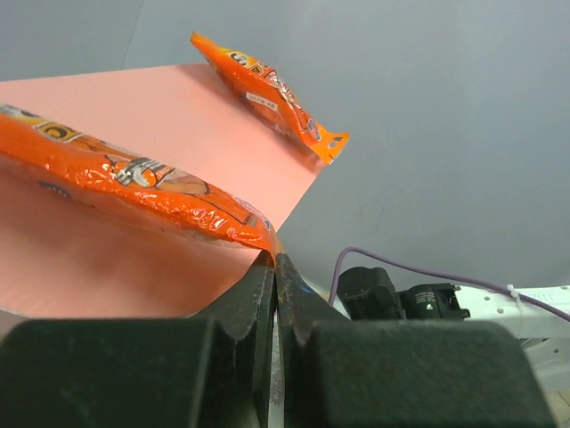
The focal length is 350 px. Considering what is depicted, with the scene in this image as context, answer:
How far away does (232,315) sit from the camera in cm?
8.0

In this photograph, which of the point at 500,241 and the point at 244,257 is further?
the point at 500,241

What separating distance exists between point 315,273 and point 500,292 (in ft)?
1.399

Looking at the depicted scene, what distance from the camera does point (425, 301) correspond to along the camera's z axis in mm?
468

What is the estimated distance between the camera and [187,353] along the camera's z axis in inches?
1.23

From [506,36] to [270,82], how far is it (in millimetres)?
425

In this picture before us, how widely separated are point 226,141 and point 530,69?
1.742ft

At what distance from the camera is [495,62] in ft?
1.781

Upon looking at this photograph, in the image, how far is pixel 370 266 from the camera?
80.2cm

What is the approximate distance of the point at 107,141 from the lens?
21.4cm

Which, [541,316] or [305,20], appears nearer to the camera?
[541,316]

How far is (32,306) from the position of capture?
12.3 cm

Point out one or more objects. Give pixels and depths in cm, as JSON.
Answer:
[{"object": "orange packet", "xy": [134, 183], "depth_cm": 13.3}]

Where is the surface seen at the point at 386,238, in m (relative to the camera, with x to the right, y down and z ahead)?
(0.234, 0.046, 0.758)

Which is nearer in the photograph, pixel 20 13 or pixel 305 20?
pixel 305 20

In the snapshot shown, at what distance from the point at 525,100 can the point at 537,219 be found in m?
0.251

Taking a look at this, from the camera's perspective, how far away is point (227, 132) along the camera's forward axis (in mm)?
300

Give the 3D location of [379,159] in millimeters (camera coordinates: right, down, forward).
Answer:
(193, -110, 660)
